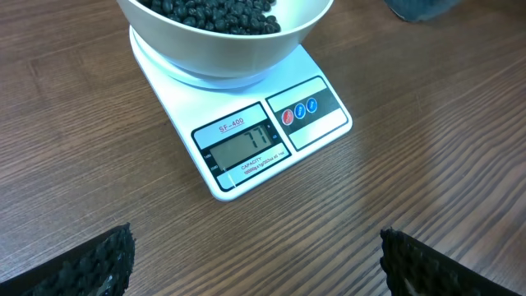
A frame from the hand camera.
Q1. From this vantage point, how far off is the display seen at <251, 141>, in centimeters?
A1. Maybe 22.4 cm.

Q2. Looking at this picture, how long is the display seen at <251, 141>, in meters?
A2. I make the display seen at <251, 141> about 0.050 m.

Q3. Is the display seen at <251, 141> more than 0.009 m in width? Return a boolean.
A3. True

